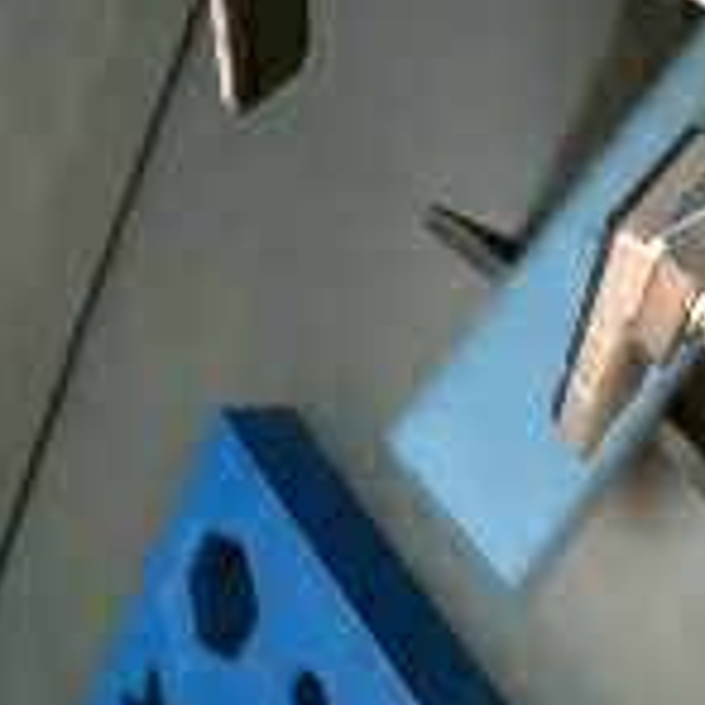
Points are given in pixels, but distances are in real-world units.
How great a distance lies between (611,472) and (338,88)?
0.212 m

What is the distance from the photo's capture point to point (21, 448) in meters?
0.476

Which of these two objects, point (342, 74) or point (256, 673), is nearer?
point (256, 673)

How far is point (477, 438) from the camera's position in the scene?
209 mm

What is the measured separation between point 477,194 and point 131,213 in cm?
21.8

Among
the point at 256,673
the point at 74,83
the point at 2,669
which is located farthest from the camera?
the point at 2,669

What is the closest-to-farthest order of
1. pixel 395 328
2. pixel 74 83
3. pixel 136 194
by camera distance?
1. pixel 395 328
2. pixel 74 83
3. pixel 136 194

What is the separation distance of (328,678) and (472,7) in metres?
0.218

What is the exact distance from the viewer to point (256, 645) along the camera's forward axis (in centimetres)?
31.5

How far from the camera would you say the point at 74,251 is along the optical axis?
1.442 feet

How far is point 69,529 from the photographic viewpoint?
1.534ft

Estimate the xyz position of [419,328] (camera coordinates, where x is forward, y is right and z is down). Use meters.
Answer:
(0.333, 0.030, -0.008)

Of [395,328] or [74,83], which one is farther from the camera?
[74,83]

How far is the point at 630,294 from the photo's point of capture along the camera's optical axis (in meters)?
0.109

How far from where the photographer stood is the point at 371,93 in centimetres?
34.9

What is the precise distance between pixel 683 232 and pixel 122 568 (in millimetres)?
398

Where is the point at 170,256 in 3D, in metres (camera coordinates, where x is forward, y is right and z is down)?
(0.421, -0.102, -0.040)

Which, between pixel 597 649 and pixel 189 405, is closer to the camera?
pixel 597 649

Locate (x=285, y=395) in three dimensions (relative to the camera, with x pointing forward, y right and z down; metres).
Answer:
(0.374, -0.033, 0.016)

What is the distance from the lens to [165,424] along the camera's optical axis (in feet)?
1.382

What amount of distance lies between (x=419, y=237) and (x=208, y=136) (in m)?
0.139

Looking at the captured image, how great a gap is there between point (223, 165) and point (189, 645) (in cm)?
18.5

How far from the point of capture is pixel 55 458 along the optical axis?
1.563 feet
